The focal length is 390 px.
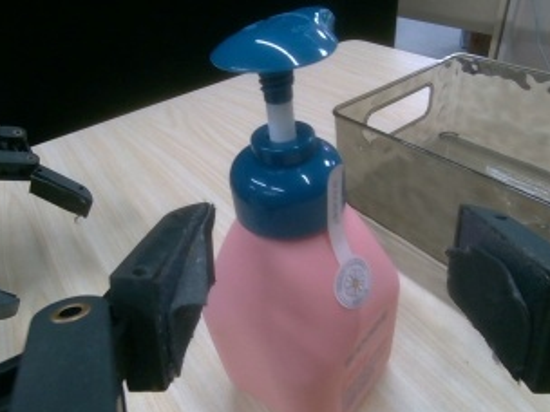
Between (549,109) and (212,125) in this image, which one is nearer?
(549,109)

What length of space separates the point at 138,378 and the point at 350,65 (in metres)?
0.54

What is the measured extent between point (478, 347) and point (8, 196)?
1.333 ft

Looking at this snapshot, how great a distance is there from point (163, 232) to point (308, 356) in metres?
0.08

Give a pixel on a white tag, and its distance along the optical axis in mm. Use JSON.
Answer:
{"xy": [346, 257], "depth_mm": 131}

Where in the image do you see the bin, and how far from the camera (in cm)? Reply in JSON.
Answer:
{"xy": [545, 140], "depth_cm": 30.1}

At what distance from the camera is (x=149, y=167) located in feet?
1.28

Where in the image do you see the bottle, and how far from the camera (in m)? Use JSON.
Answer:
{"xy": [303, 318], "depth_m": 0.130}

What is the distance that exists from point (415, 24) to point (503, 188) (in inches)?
120.79

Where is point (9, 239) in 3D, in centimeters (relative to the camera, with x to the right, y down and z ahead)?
(-21.2, 2.7, 32.7)

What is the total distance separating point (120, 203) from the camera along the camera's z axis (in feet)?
1.14

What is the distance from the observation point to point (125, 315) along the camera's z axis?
0.223 ft

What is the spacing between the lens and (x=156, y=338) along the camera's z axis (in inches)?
2.71

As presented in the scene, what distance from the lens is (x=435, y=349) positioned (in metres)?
0.21

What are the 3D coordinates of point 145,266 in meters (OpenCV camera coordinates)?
(-0.023, 0.011, 0.070)

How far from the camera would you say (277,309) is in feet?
0.43

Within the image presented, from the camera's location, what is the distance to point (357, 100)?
0.28 meters

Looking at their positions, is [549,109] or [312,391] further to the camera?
[549,109]

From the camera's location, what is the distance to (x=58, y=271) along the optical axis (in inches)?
11.43

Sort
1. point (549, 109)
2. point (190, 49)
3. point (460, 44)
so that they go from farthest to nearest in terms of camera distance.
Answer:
1. point (460, 44)
2. point (190, 49)
3. point (549, 109)
